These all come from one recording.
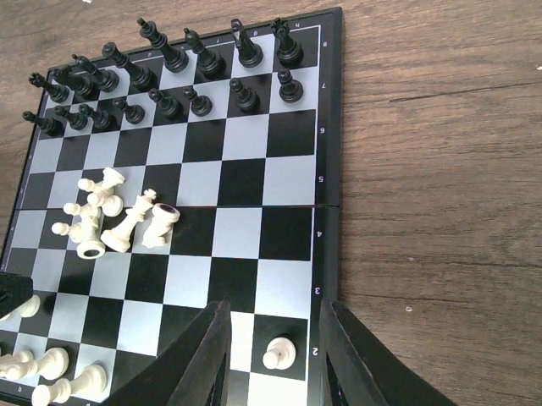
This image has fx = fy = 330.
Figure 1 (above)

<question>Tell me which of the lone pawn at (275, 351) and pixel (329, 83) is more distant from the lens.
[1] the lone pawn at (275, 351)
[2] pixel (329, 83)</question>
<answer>[2]</answer>
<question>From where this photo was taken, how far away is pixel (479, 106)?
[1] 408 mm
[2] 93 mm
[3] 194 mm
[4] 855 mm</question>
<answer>[3]</answer>
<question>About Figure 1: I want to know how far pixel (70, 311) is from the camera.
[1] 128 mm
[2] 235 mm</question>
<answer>[2]</answer>
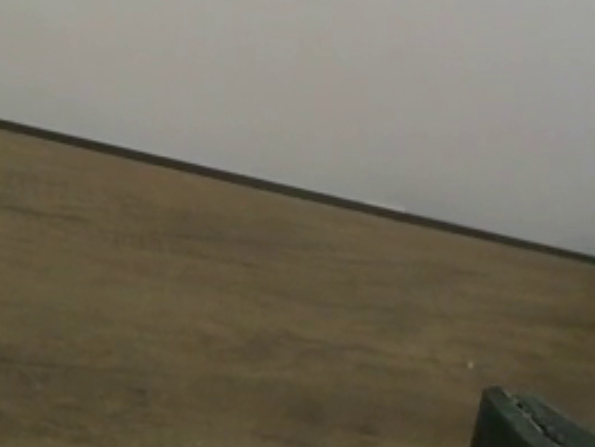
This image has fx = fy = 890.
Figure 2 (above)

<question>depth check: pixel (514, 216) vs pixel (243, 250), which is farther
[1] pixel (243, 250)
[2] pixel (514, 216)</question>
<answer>[2]</answer>
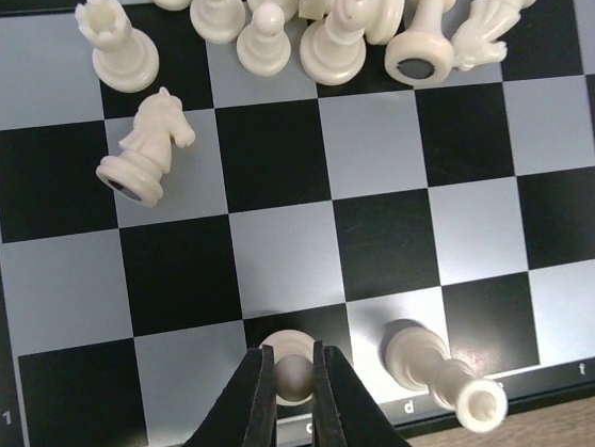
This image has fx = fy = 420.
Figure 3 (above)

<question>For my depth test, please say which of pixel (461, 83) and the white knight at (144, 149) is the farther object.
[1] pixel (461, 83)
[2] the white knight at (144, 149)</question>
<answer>[1]</answer>
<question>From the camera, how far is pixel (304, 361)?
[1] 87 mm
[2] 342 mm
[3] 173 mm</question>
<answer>[1]</answer>
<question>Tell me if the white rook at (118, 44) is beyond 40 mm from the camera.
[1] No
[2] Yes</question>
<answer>[2]</answer>
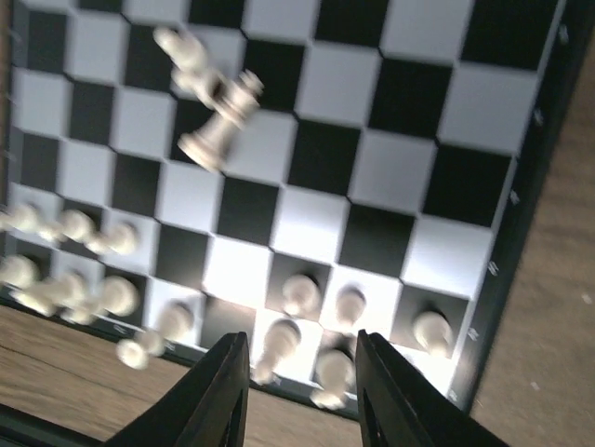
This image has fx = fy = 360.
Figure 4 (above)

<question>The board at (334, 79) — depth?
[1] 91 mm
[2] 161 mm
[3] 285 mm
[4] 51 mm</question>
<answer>[2]</answer>
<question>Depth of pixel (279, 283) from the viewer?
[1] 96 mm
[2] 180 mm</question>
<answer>[2]</answer>
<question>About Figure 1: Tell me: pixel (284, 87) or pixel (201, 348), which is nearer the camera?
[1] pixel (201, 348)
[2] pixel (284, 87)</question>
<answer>[1]</answer>
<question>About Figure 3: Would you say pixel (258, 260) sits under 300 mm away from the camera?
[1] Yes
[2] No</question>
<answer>[1]</answer>
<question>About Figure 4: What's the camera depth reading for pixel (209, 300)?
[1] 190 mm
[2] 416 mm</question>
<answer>[1]</answer>
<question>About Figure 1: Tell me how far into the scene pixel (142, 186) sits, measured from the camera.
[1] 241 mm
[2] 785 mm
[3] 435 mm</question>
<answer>[1]</answer>
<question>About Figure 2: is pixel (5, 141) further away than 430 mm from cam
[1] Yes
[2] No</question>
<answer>[1]</answer>
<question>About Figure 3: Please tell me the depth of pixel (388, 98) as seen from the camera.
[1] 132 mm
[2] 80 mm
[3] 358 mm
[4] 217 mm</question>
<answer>[1]</answer>
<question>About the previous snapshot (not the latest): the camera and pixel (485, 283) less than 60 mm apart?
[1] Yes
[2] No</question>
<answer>[2]</answer>
